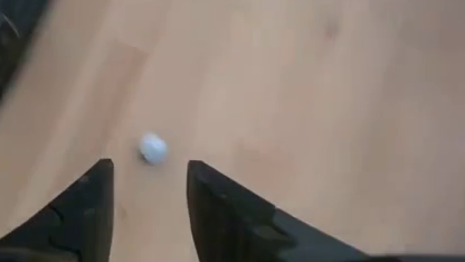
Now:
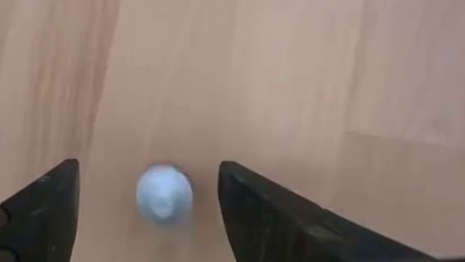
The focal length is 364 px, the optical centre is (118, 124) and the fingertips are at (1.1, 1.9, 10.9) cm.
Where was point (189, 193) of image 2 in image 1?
[165, 152]
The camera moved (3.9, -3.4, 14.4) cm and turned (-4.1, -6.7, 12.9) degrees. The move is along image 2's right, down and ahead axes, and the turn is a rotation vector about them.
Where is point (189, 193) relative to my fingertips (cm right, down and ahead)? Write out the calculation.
In image 1: (165, 152)
Lens distortion: small
With the camera's turn undone = (165, 152) rotated by (4.1, 6.7, -12.9) degrees = (211, 110)
Parallax in y = 110 - 193 = -83 px
Pixels from centre = 110 - 124 = -14 px
Depth = (focal length × move down - pixels from centre × move ahead) / parallax = (364 × (-3.4) - (-14) × 14.4) / (-83) = (-1237.6 - (-201.6)) / (-83) = -1036 / (-83) = 12.5 cm
Right of the camera = (x - centre x) × depth / focal length = (189 - 118) × 12.5 / 364 = 2.4 cm
Down from the camera = (y - centre y) × depth / focal length = (193 - 124) × 12.5 / 364 = 2.4 cm
Offset = (right, down, depth) - fingertips = (2.4, 2.4, 12.5) - (1.1, 1.9, 10.9) = (1.3, 0.5, 1.6) cm
Between the fingers? maybe
